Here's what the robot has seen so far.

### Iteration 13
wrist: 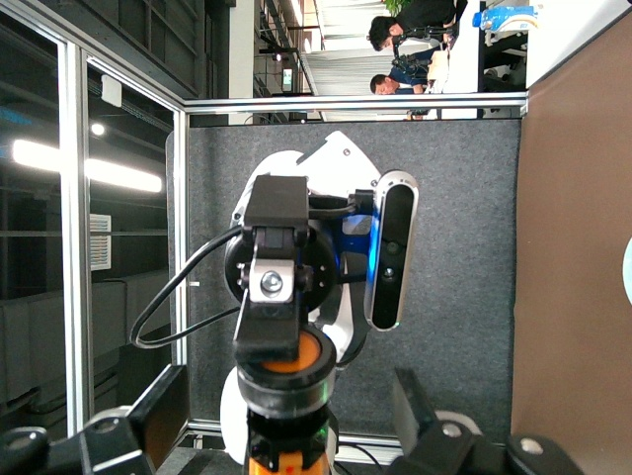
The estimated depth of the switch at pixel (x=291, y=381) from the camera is 14.4 centimeters.
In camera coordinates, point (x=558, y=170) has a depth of 102.2 centimeters.
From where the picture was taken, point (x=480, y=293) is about 135.2 centimeters away.

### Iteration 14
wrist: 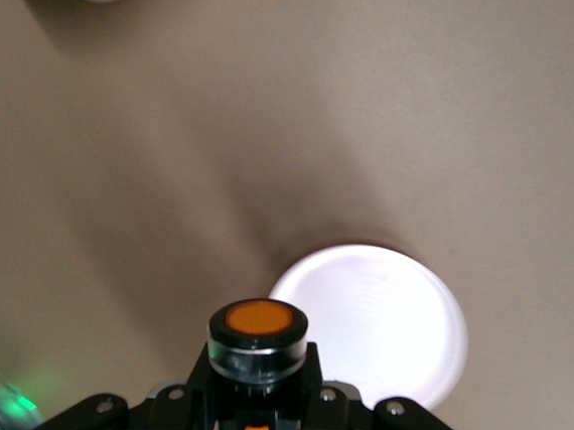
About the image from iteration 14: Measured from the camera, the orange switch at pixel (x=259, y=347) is 12.0 centimeters away.

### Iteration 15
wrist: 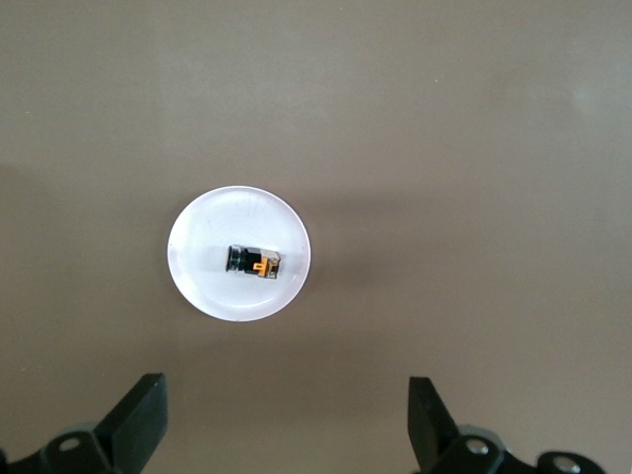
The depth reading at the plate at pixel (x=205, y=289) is 56.4 centimeters.
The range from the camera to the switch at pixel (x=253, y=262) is 52.6 centimeters.
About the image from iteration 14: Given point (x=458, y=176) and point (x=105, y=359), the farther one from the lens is point (x=105, y=359).

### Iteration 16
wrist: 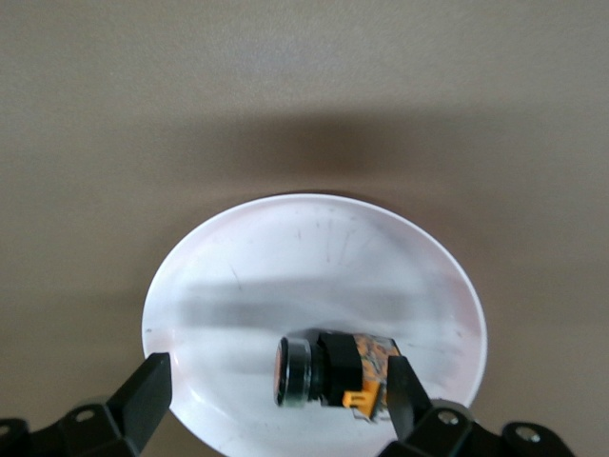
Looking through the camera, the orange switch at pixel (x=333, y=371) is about 18.2 centimeters away.
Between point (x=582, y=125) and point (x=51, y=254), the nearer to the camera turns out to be point (x=582, y=125).
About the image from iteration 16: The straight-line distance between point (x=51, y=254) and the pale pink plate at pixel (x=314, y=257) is 15.2 centimeters.

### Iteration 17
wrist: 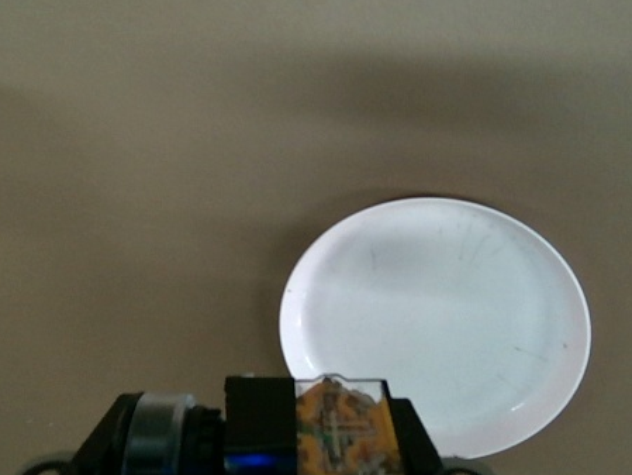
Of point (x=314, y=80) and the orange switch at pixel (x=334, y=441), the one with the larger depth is point (x=314, y=80).
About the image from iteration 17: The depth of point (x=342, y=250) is 33.4 centimeters.

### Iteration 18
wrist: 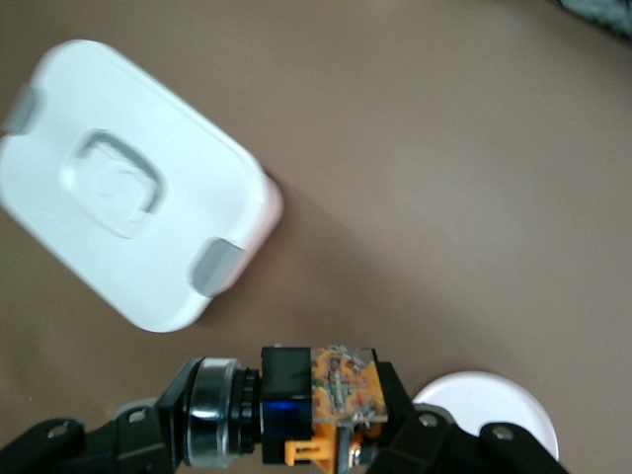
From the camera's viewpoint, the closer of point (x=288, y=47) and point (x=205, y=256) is point (x=205, y=256).
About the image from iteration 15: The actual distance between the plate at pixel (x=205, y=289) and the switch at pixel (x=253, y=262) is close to 9.0 centimeters.
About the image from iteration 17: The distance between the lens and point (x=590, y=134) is 28.8 centimeters.
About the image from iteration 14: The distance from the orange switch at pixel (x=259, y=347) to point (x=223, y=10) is 33.6 centimeters.
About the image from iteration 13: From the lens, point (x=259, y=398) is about 14.5 centimeters away.
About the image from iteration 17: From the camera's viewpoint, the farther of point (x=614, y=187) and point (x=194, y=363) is point (x=194, y=363).
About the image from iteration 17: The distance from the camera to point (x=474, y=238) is 31.7 centimeters.
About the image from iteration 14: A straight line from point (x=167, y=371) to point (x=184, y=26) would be 36.6 centimeters long.
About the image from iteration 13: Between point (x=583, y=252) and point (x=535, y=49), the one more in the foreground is point (x=583, y=252).
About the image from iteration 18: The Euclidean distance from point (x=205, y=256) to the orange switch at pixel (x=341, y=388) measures 32.0 centimeters.
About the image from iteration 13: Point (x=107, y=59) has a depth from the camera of 94.2 centimeters.
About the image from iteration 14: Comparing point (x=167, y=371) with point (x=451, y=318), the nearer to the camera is point (x=451, y=318).
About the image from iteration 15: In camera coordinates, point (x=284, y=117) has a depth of 52.6 centimeters.
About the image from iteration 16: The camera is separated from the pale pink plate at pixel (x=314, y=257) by 19.7 centimeters.
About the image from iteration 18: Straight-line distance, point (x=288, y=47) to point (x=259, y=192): 26.7 centimeters.
